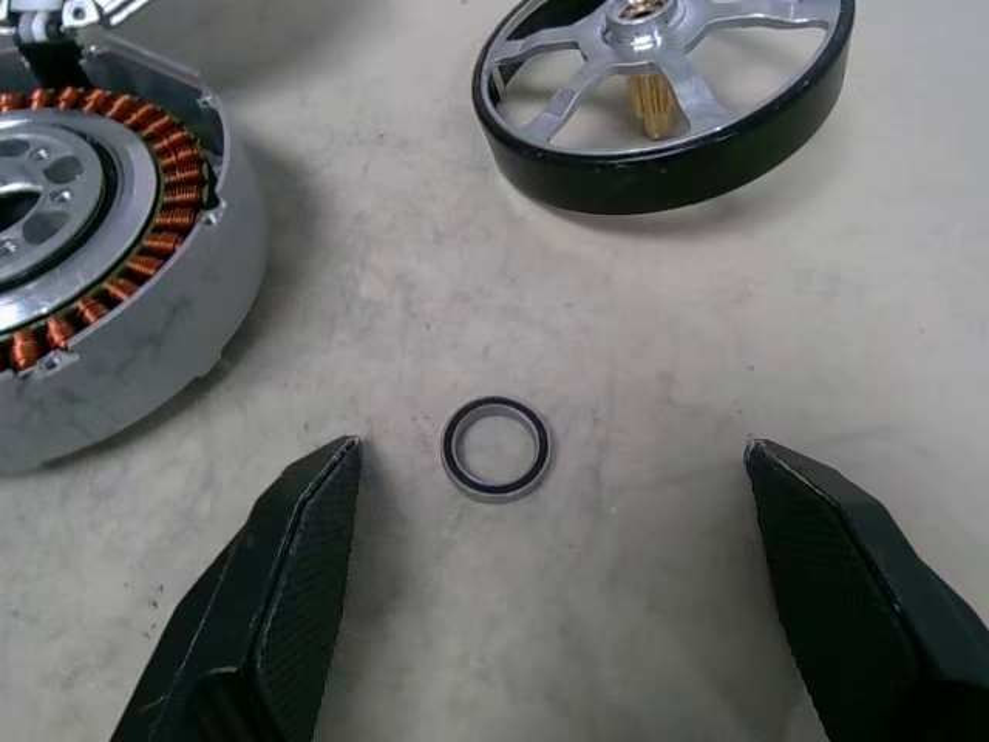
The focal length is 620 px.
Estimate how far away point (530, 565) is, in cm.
9.9
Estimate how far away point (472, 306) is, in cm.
12.7
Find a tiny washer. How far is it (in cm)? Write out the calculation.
Position in the image: (489, 493)
Endpoints: (442, 450), (549, 450)
Apparent span = 549 - 442 = 107 px
Physical span ≈ 1.9 cm
Depth = focal length · physical span / apparent span = 620 · 1.9 / 107 = 11.0 cm
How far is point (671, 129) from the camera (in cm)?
13.9
